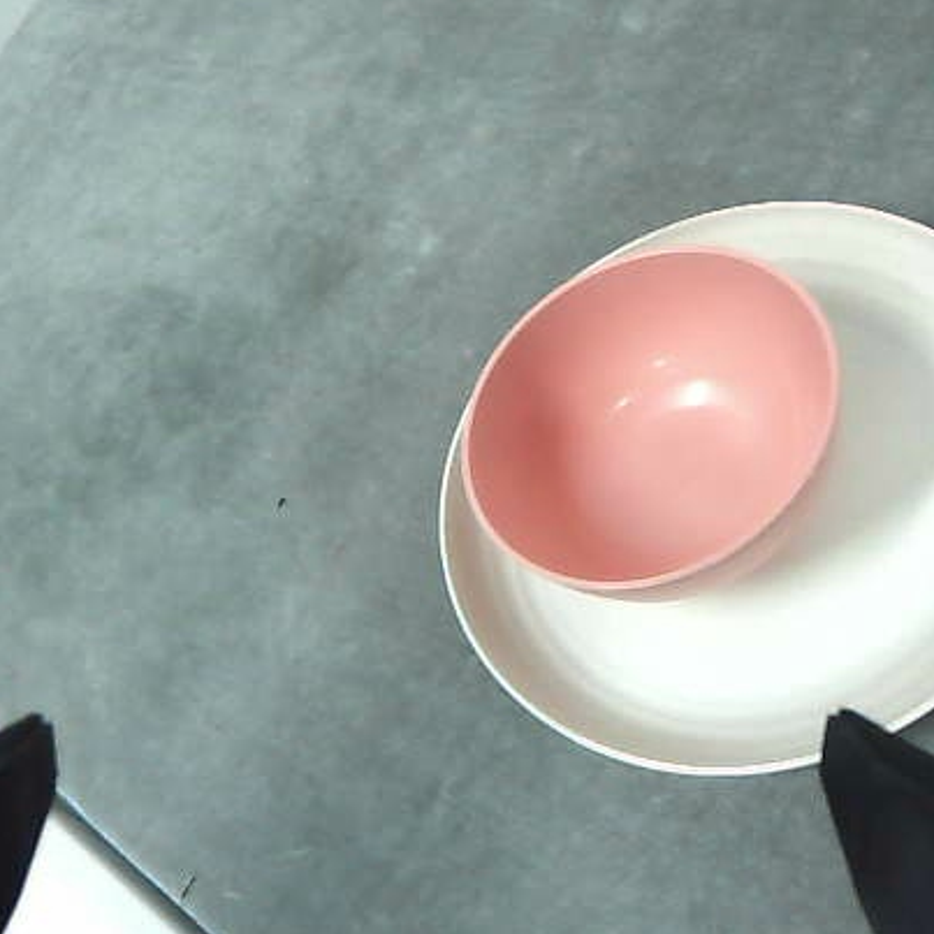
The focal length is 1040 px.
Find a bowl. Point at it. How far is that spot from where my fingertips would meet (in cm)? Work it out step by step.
Where the fingertips would meet: at (446, 746), depth: about 12.3 cm
Bowl: at (652, 418), depth: about 38.4 cm
Forward = object depth - fingertip depth = 38.4 - 12.3 = 26.1 cm
Right of the fingertips: about 7.8 cm
Down from the fingertips: about -5.8 cm
Distance = sqrt(forward^2 + right^2 + down^2) = sqrt(26.1^2 + 7.8^2 + (-5.8)^2) = 27.9 cm
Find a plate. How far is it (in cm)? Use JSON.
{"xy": [930, 545], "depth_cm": 31.9}
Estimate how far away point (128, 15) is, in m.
0.701
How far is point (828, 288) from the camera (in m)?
0.370
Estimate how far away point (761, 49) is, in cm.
43.1
